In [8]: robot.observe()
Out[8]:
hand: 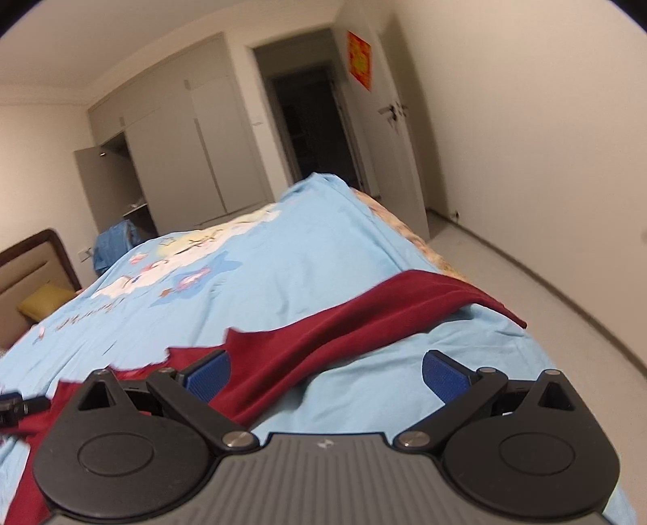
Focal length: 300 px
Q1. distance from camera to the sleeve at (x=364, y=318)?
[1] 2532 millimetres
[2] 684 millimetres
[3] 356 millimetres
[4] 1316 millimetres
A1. 3

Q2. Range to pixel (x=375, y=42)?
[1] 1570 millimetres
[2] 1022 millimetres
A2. 1

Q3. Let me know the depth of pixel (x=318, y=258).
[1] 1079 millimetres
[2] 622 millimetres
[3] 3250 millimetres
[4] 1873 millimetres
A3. 2

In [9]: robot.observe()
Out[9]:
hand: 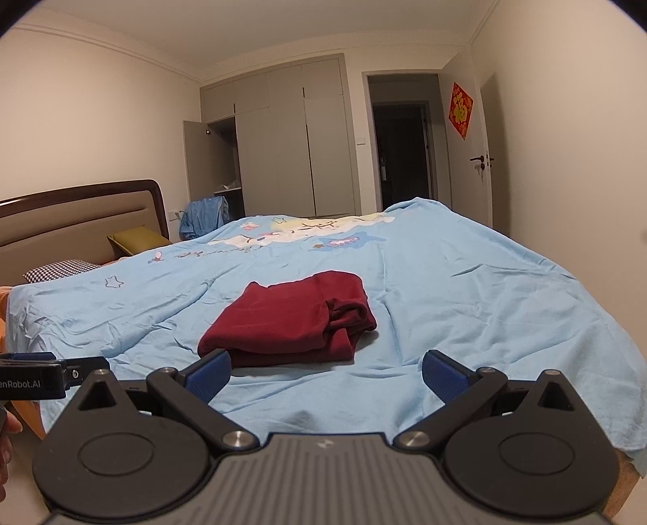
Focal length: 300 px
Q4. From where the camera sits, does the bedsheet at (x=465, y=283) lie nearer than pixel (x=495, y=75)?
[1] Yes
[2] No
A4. 1

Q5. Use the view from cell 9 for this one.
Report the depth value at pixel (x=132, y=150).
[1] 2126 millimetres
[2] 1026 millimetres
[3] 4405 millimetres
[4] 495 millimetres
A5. 1

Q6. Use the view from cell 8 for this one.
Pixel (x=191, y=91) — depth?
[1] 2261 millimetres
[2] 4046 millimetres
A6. 1

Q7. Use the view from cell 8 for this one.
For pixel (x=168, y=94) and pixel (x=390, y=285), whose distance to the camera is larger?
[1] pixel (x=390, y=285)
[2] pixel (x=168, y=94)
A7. 2

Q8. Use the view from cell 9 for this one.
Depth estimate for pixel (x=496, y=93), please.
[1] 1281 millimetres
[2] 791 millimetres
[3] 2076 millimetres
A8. 3

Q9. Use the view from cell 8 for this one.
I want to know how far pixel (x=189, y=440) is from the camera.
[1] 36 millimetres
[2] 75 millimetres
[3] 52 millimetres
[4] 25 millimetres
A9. 3

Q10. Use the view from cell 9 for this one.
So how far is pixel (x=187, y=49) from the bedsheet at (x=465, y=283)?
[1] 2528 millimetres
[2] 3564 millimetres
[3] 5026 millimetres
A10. 2

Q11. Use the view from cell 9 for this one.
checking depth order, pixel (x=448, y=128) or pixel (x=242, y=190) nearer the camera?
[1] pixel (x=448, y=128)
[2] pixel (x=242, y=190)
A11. 1

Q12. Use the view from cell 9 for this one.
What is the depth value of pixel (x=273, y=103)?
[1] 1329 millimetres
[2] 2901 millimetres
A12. 2

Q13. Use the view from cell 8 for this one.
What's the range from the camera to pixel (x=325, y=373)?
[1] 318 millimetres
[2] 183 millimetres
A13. 1

